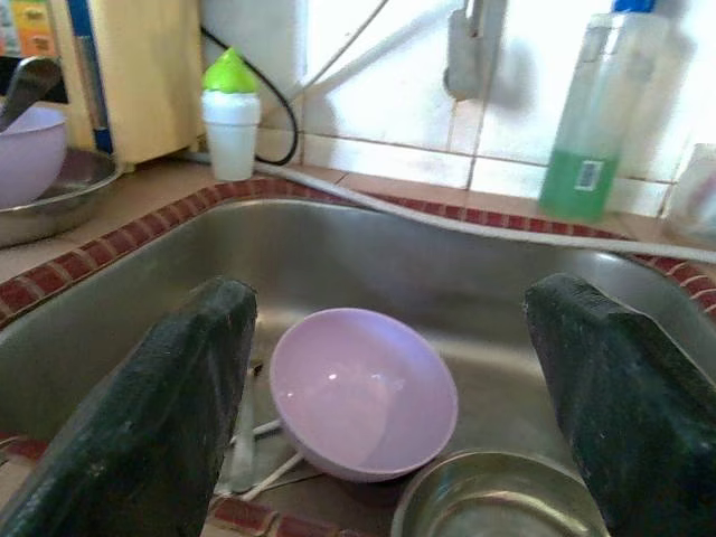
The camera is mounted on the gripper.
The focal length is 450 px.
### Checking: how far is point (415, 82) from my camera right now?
44.6 centimetres.

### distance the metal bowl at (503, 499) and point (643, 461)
27.5 centimetres.

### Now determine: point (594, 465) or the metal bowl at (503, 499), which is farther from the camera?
The metal bowl at (503, 499).

